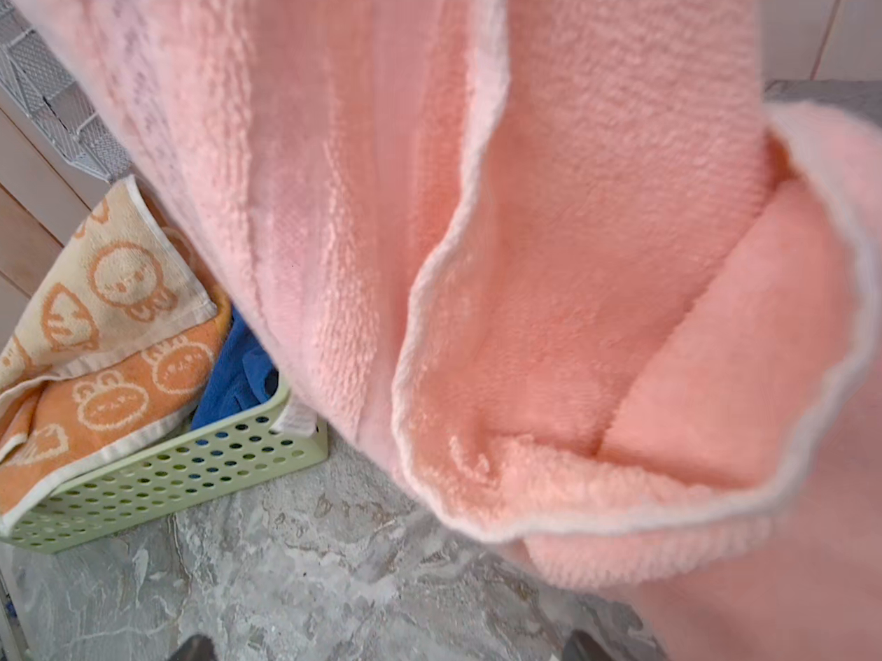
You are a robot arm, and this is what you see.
Say someone nudges the cloth seen at (98, 377) straight away from the middle of the picture. Would it slide right or left?
left
Suppose the larger pale green basket seen at (210, 462) gets bumped leftward in the photo. Does that move it toward the centre?
no
